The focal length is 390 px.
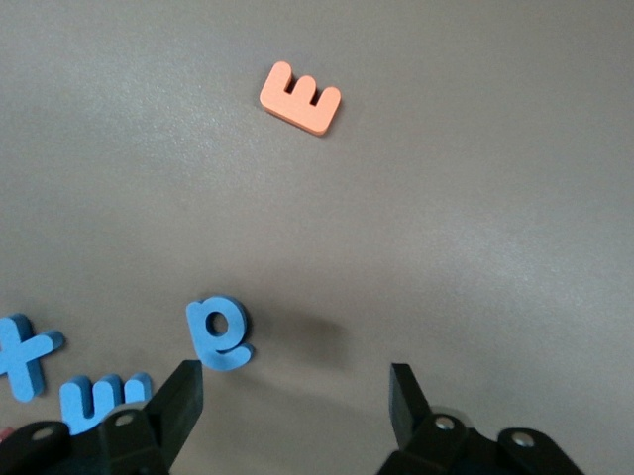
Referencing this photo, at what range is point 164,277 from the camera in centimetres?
17.3

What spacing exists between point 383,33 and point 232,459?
0.209 m

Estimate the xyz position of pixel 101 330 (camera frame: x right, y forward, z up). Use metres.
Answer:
(-0.099, 0.173, -0.040)

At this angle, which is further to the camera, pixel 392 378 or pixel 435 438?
pixel 392 378

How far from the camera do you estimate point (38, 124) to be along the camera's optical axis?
16.4 cm

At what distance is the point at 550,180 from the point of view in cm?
17.9

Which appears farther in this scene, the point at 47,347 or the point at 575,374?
the point at 575,374

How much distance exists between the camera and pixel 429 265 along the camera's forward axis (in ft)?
0.586

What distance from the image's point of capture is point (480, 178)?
0.580ft

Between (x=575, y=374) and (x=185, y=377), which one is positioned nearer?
(x=185, y=377)

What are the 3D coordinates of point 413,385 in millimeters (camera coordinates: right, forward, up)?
(33, 133, -50)

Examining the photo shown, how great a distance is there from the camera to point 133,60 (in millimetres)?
165

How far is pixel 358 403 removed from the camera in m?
0.182

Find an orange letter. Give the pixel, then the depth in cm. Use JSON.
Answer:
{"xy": [301, 97], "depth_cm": 16.2}

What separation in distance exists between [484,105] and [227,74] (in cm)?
11.7

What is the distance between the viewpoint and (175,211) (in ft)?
0.559

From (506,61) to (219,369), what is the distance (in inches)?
7.47

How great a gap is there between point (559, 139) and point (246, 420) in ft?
0.646
